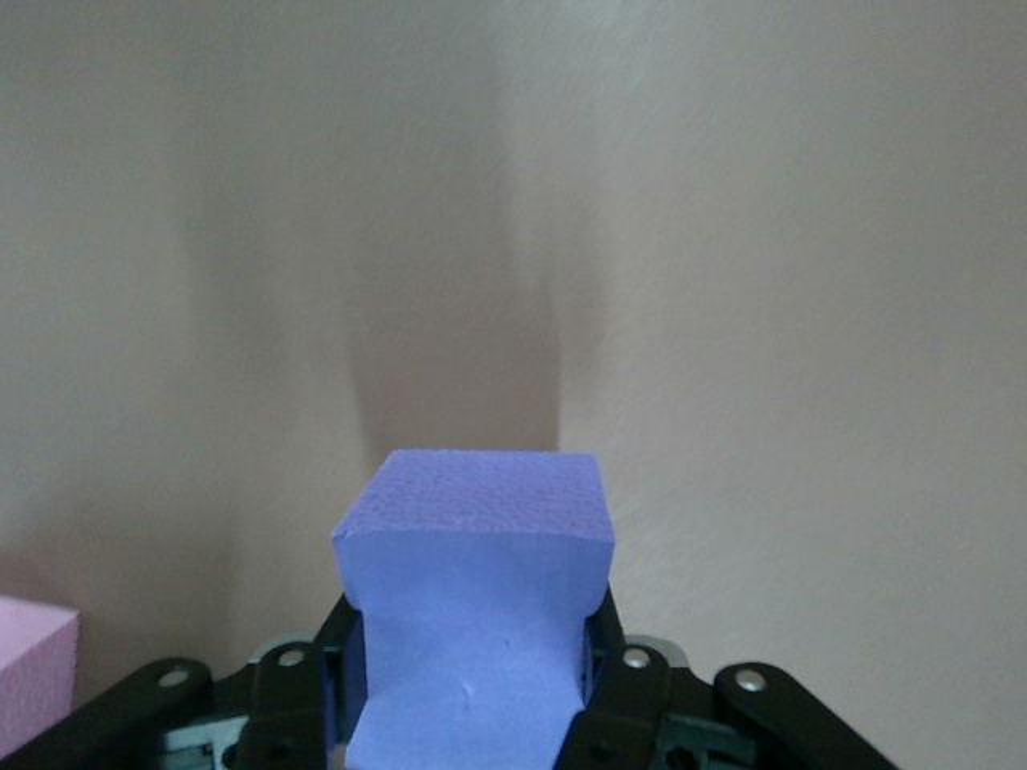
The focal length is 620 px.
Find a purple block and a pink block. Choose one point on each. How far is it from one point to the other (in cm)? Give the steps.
Purple block: at (472, 554), depth ~ 13.0 cm
Pink block: at (37, 632), depth ~ 22.9 cm
Difference in the image plane ~ 17.8 cm
Depth difference = 22.9 - 13.0 = 9.9 cm
Total distance = sqrt(difference in the image plane**2 + depth difference**2) = sqrt(17.8**2 + 9.9**2) = 20.4 cm
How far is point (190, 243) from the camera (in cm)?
21.7
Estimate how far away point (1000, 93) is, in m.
0.206
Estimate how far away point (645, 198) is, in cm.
21.3
